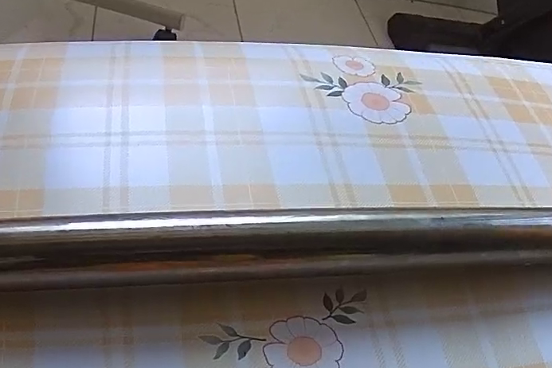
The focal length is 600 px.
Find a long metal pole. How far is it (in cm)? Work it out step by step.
Pixel: (267, 243)
Opposite edges: (268, 211), (271, 276)
Apparent size = √((271 - 268)² + (276 - 211)²) = 65 px
True size ≈ 2.5 cm
Distance = focal length × true size / apparent size = 600 × 2.5 / 65 = 23.1 cm
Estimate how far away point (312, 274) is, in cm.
23.7
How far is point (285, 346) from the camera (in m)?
0.23
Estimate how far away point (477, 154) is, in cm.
32.2
